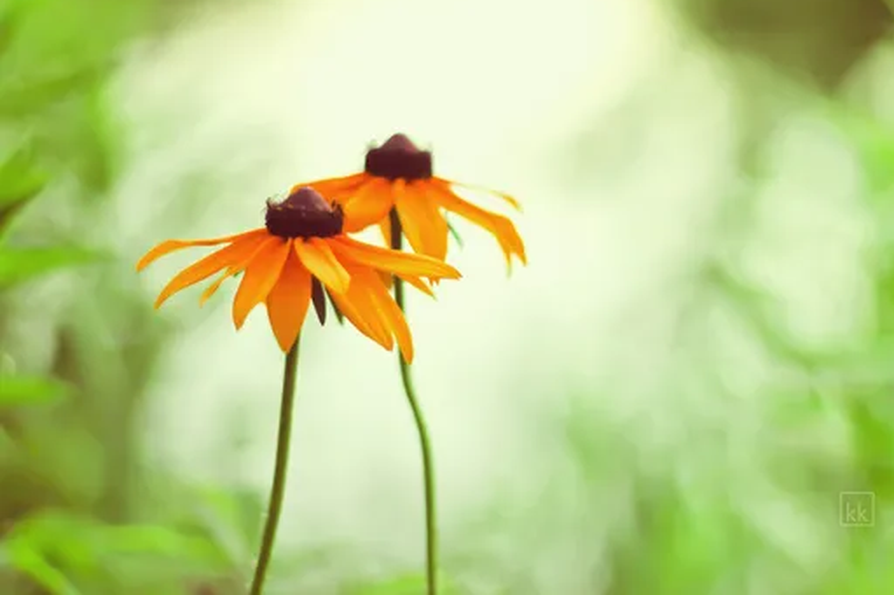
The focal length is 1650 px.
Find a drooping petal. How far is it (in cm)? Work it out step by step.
Position in the image: (388, 259)
Opposite edges: (330, 246), (461, 274)
Size in pixels = sqrt((461 - 330)**2 + (274 - 246)**2) = 134 px
Physical size ~ 2.9 cm
Depth = focal length * physical size / size in pixels = 1650 * 2.9 / 134 = 35.7 cm
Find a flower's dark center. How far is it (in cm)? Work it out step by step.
Position in the image: (304, 215)
Opposite edges: (266, 217), (343, 217)
Size in pixels = 343 - 266 = 77 px
Physical size ~ 1.7 cm
Depth = focal length * physical size / size in pixels = 1650 * 1.7 / 77 = 36.4 cm
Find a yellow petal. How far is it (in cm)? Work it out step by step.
Position in the image: (184, 245)
Opposite edges: (138, 262), (264, 229)
Size in pixels = sqrt((264 - 138)**2 + (262 - 229)**2) = 130 px
Physical size ~ 2.9 cm
Depth = focal length * physical size / size in pixels = 1650 * 2.9 / 130 = 36.8 cm
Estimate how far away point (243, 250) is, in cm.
36.5
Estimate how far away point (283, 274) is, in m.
0.357
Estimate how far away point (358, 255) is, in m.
0.360
